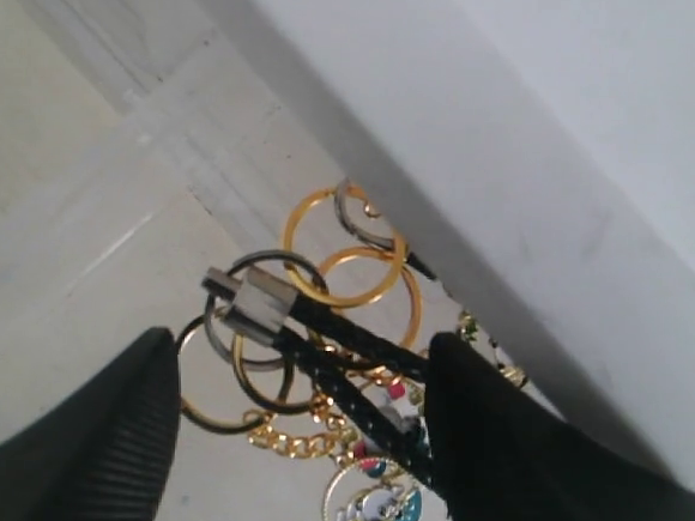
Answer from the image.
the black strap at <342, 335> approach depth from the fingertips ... 0.5 inches
